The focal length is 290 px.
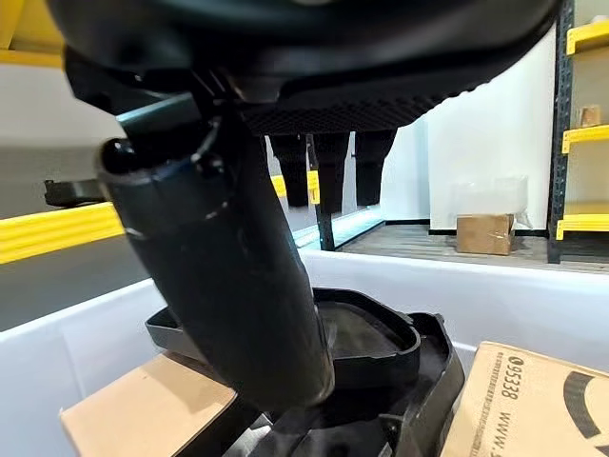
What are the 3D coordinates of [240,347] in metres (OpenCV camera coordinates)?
(-0.014, 0.025, 0.064)

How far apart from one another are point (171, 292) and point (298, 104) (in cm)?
4.6

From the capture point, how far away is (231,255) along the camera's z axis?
56mm

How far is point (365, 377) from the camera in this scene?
175mm

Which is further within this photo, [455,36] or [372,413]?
[372,413]

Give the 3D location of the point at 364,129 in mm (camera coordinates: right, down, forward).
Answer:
(16, -27, 72)

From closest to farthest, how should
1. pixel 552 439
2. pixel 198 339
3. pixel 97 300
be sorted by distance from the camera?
pixel 198 339, pixel 552 439, pixel 97 300

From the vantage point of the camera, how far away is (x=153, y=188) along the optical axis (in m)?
0.05

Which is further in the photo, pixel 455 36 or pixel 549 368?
pixel 549 368

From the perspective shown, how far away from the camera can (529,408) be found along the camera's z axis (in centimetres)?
17.1

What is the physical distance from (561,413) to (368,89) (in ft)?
0.73

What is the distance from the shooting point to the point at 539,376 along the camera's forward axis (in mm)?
194

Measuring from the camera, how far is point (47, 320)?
0.32 metres

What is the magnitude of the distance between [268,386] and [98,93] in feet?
0.23

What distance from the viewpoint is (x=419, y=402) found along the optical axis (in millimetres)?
163

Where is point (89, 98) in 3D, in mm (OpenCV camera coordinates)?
(-38, -25, 51)

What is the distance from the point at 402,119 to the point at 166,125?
2.03 inches

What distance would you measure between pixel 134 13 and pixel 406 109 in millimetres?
52

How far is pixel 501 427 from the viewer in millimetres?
162

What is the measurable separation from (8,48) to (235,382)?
2.582 ft

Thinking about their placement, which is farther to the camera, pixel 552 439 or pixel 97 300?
pixel 97 300

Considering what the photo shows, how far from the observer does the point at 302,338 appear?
0.07 m

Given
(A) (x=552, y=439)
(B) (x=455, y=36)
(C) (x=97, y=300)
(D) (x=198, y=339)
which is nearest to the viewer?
(B) (x=455, y=36)
